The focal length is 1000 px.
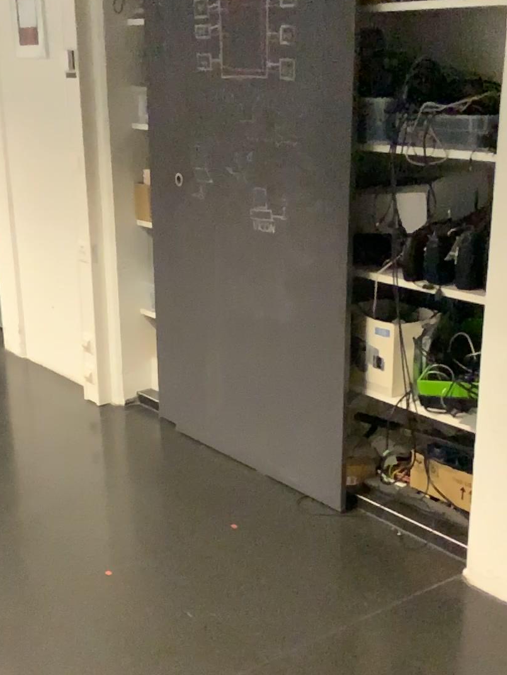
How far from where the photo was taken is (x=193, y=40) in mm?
3632

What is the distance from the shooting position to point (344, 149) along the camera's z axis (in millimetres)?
3117

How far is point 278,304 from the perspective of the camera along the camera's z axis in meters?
3.50

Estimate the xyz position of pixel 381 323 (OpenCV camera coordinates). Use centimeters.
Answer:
(43, -4, 333)

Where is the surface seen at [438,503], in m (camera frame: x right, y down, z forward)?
(0.61, 0.54, 3.26)

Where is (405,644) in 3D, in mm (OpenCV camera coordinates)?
(406, 819, 2636)

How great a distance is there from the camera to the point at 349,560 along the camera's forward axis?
3.10 metres

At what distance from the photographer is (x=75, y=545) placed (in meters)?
3.20

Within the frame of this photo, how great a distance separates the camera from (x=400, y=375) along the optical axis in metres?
3.23

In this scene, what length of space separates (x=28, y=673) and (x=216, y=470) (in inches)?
55.6

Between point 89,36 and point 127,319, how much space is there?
1186mm

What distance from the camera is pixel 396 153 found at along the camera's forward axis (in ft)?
9.96

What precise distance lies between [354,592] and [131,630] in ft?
2.17

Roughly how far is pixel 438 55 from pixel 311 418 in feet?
4.21

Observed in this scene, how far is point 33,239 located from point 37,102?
0.67 m

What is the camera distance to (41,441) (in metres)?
4.08

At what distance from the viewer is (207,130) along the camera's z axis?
3.66m
